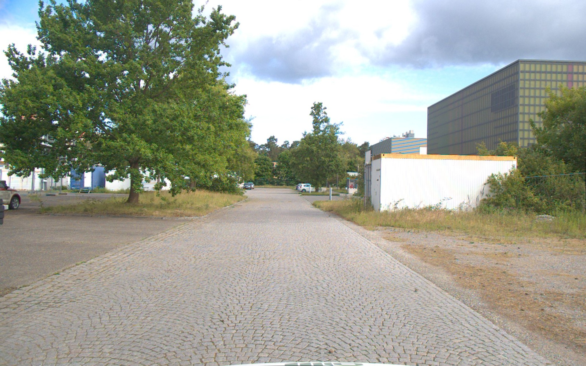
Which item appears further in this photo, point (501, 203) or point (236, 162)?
point (236, 162)

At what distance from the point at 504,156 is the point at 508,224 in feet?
14.5

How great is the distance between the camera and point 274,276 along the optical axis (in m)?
8.20

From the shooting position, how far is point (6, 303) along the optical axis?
20.8 ft

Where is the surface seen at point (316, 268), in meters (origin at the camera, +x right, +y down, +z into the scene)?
(0.34, 1.57, 9.18)

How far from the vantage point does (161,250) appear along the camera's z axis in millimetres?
11479

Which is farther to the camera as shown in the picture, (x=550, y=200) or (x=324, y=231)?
(x=550, y=200)

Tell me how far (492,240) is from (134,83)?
14.6 m

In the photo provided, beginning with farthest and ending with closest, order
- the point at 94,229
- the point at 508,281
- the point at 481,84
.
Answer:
the point at 481,84
the point at 94,229
the point at 508,281

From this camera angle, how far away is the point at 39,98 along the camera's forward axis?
18156 mm

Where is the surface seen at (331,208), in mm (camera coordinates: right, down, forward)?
(1951, 1575, 28656)

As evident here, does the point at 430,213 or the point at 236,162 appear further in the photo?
the point at 236,162

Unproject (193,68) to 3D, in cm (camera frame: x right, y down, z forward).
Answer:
(-460, -469, 2164)

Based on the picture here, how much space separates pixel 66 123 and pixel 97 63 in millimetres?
4142

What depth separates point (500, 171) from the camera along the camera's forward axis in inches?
865

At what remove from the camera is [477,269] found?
926 cm

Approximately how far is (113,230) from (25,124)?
9451 millimetres

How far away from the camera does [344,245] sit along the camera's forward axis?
12.6 meters

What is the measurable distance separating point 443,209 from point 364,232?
6683 mm

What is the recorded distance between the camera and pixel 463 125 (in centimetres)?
4740

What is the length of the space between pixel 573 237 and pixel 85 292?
14138 mm

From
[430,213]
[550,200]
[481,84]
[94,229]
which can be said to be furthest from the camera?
[481,84]

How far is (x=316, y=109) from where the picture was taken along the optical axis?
77814mm
